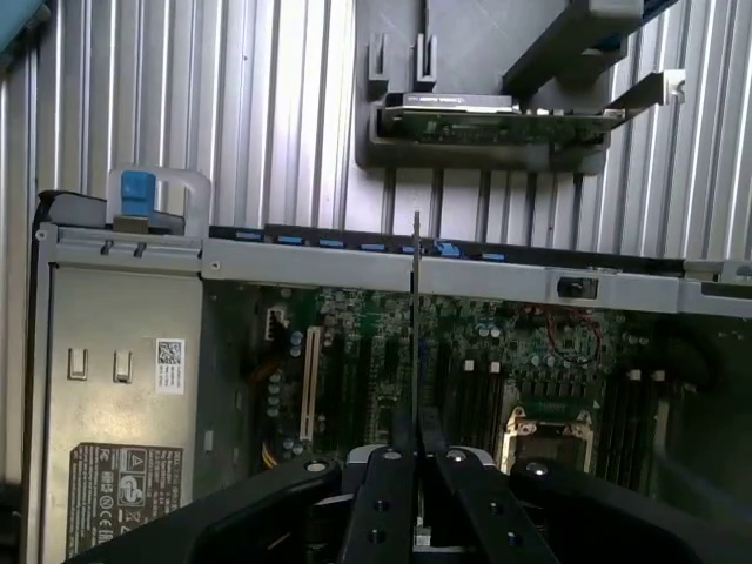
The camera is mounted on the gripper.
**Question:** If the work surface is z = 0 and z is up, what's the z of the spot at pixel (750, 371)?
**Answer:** 9.9 cm.

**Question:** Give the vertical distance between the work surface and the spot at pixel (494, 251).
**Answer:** 2.0 cm.

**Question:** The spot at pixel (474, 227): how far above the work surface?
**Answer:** 0.0 cm.

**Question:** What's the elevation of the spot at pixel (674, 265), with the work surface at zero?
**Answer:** 5.1 cm.

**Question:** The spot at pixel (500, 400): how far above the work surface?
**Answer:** 2.4 cm.

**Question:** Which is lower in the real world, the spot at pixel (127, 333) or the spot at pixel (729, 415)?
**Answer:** The spot at pixel (729, 415).

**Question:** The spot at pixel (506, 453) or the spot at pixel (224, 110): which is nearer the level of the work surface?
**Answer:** The spot at pixel (224, 110).

